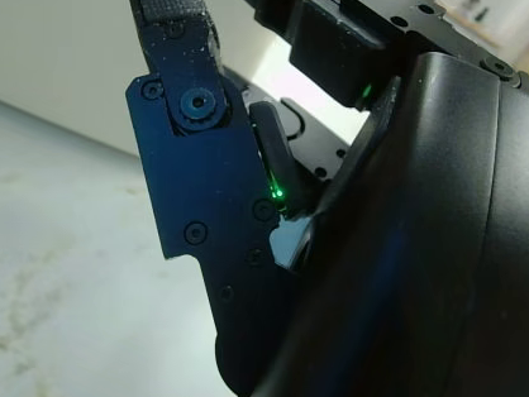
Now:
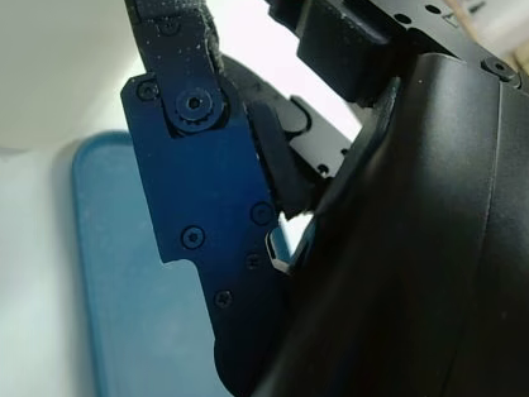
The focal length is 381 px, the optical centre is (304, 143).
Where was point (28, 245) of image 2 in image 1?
hidden
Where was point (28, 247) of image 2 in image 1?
hidden
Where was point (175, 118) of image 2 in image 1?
on the gripper
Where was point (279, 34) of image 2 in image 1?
hidden
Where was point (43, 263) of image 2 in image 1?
hidden
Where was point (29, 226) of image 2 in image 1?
hidden
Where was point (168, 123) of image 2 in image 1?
on the gripper
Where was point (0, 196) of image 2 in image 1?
hidden
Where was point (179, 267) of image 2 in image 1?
hidden
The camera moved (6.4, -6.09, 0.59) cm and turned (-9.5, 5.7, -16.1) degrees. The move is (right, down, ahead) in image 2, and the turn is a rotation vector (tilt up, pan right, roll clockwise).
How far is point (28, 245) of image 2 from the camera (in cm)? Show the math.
Match in image 1: hidden, so can't triangulate
Depth ≈ 20.7 cm
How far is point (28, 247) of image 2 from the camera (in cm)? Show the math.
Match in image 1: hidden, so can't triangulate
Depth ≈ 20.6 cm
